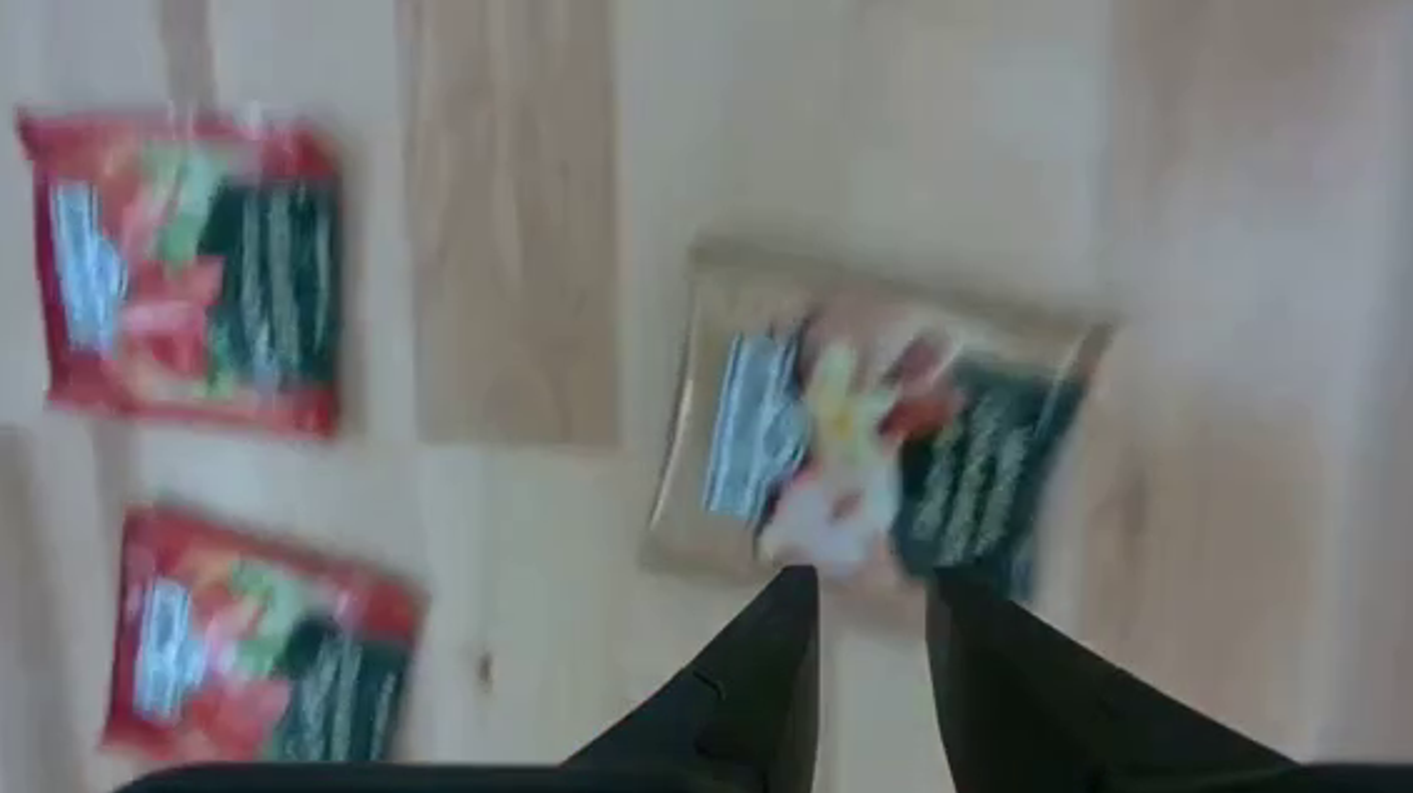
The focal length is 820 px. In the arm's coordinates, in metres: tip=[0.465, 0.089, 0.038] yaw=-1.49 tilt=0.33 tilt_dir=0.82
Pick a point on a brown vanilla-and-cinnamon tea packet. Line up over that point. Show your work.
Brown vanilla-and-cinnamon tea packet: at (879, 404)
Where the gripper would land: (905, 531)
Error right in the picture: about -0.005 m
Error up in the picture: about 0.023 m
Picture right, in the arm's axes = (cos(yaw), sin(yaw)) = (cos(-1.49), sin(-1.49)) = (0.081, -0.997)
Picture up, in the arm's axes = (-sin(yaw), cos(yaw)) = (0.997, 0.081)
Move = error right * picture right + error up * picture up = -0.005 * (0.081, -0.997) + 0.023 * (0.997, 0.081) = (0.023, 0.007) m
New position = tip + move = (0.465, 0.089) + (0.023, 0.007) = (0.488, 0.096) m
Distance to move = sqrt(0.023^2 + 0.007^2) = 0.024 m
Lined up already (within 0.02 m)? 0.024 >= 0.02, so no
